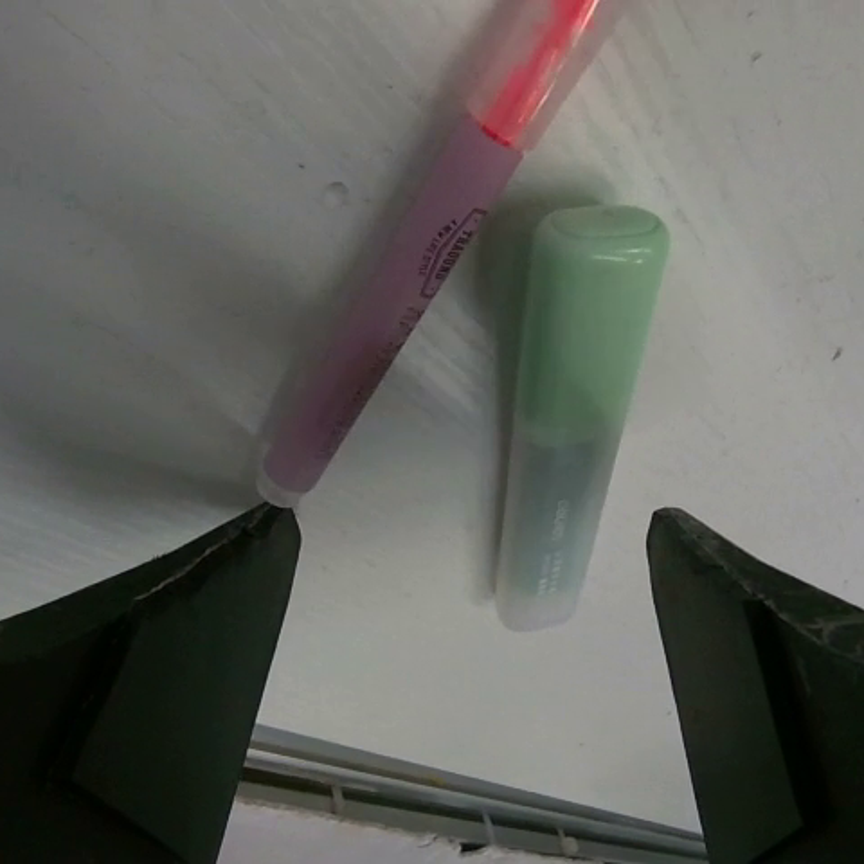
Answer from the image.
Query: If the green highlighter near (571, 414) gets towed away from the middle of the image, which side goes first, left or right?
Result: Right.
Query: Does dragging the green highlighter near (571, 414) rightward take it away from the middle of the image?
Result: Yes.
